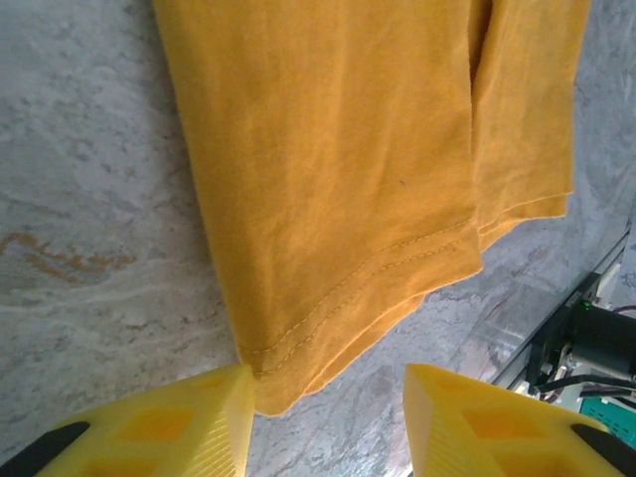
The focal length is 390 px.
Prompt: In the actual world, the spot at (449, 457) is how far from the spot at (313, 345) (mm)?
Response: 52

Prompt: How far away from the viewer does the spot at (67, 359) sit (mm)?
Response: 77

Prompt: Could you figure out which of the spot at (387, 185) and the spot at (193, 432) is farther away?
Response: spot at (387, 185)

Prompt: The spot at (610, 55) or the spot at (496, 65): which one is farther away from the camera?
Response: spot at (610, 55)

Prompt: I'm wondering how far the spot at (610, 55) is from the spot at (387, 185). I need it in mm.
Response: 295

